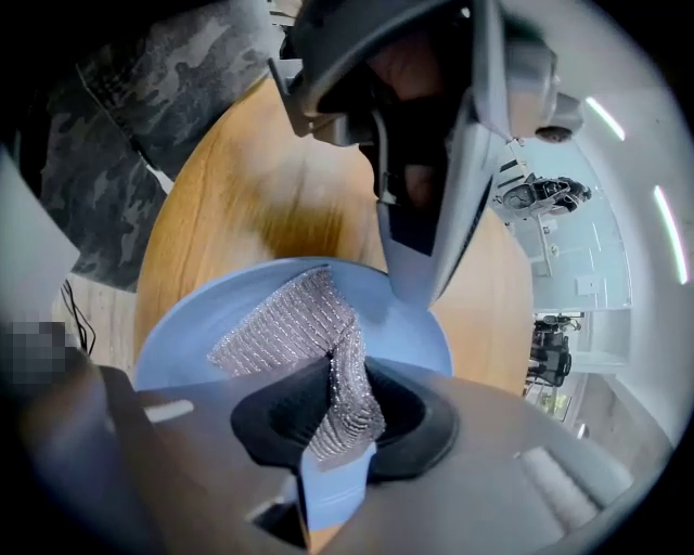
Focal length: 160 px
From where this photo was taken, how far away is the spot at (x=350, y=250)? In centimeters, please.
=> Somewhere near 13.8 cm.
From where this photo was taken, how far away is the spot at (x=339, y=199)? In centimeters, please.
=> Somewhere near 13.9 cm.
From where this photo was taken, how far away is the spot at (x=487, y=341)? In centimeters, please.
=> Somewhere near 22.5 cm.
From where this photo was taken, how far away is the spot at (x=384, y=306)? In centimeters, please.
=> Somewhere near 12.7 cm.
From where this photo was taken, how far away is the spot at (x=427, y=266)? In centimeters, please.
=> Somewhere near 6.1 cm.
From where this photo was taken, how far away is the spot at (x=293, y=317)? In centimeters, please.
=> Somewhere near 11.5 cm.
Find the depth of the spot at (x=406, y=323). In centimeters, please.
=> That's 13.5 cm.
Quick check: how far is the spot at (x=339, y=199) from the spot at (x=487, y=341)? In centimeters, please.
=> Straight line: 32.4 cm.
